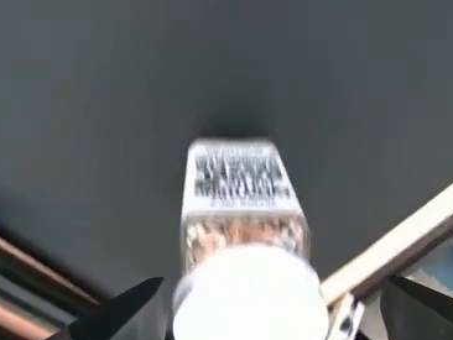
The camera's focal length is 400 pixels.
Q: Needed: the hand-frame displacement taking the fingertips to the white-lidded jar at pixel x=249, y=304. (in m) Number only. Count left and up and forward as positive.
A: [0.005, -0.004, 0.002]
